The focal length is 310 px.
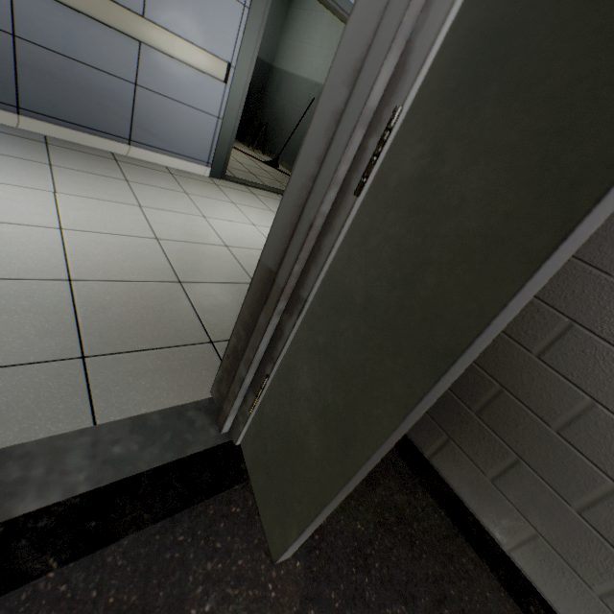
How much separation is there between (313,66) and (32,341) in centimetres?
666

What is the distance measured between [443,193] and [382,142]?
176 millimetres

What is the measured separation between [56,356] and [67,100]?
276 cm

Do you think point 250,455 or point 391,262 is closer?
point 391,262

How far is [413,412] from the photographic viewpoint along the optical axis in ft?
1.74

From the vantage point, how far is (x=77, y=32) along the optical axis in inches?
96.2

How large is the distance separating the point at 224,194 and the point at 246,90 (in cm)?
114

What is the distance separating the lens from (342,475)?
654 mm

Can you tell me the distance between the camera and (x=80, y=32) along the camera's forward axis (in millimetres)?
2451

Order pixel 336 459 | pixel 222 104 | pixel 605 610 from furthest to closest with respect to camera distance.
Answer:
pixel 222 104
pixel 605 610
pixel 336 459

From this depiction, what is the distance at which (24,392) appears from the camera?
3.16 ft

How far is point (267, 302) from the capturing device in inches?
34.1

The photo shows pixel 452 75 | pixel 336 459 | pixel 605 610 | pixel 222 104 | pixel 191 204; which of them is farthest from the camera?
pixel 222 104

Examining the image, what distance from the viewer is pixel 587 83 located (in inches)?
14.1

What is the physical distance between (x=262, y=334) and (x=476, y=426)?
992mm

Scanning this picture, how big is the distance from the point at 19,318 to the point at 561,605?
221cm

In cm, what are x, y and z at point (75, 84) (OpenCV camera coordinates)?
(-198, -190, 262)

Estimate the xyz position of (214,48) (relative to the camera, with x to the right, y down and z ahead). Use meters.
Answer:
(-0.90, -2.51, 2.98)

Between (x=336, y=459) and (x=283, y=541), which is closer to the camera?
(x=336, y=459)

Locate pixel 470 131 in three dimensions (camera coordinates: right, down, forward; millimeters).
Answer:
(252, -269, 472)

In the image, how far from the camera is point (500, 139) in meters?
0.44

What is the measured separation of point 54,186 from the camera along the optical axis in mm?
2049

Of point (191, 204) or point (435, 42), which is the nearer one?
point (435, 42)
